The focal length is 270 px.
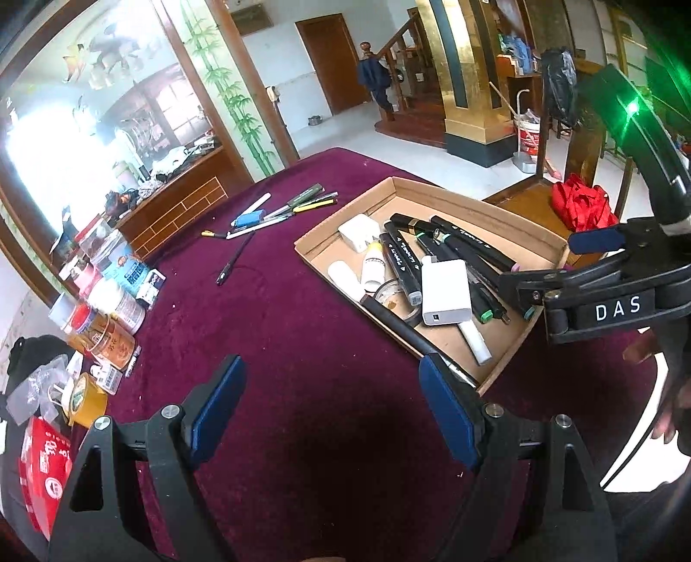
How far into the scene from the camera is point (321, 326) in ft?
1.029

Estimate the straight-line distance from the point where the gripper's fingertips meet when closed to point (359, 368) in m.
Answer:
0.143

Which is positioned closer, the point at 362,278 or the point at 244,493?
the point at 244,493

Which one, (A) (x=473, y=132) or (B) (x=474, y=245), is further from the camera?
(A) (x=473, y=132)

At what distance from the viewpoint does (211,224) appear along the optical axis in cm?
63.4

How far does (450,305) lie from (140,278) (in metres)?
0.603

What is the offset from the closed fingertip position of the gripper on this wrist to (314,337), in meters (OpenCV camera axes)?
(-0.021, 0.028, 0.175)

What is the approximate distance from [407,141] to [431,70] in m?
1.144

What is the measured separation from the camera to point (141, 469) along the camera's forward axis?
230 millimetres

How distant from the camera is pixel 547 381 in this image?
0.573ft

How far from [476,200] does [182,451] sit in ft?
1.218

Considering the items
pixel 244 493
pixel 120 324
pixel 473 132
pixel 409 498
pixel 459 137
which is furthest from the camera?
pixel 459 137

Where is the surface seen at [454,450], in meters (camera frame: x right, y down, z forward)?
(0.039, 0.053, 0.067)

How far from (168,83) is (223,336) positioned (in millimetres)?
1301

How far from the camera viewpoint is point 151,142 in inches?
38.30

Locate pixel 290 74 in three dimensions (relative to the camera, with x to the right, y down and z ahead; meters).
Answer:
(-0.725, -3.607, 3.502)

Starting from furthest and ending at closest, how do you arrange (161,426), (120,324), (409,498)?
(120,324), (409,498), (161,426)

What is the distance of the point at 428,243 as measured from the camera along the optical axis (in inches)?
12.31

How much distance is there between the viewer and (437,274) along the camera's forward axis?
24.6 cm

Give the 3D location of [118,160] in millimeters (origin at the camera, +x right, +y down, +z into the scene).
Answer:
(-1118, -647, 943)

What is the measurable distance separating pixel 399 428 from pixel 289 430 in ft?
0.354

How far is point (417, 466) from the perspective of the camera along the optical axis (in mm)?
178

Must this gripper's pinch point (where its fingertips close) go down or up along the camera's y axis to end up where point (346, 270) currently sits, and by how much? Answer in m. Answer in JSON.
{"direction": "up", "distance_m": 0.051}

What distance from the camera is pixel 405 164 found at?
212.7 cm

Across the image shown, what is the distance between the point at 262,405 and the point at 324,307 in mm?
141

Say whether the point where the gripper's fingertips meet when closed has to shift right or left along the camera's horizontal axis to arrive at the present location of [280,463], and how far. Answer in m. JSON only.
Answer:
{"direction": "left", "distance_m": 0.050}

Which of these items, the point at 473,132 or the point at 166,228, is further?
the point at 473,132
